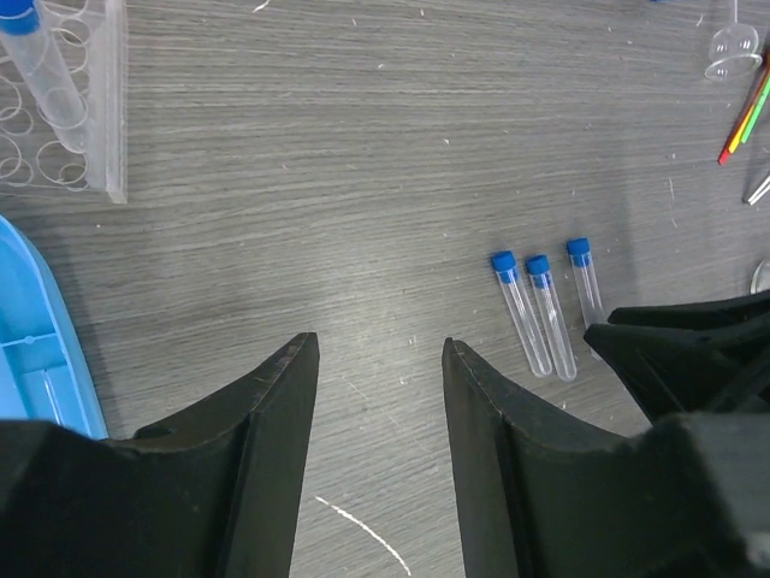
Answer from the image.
The blue cap at <503, 261>, when compared with the blue tray at <46, 384> in the photo, sits on the right.
Pushing the blue cap at <503, 261> to the blue tray at <46, 384> moves it, in depth from the camera, closer
The vertical direction in the picture that takes the blue cap at <503, 261> to the blue tray at <46, 384> is down.
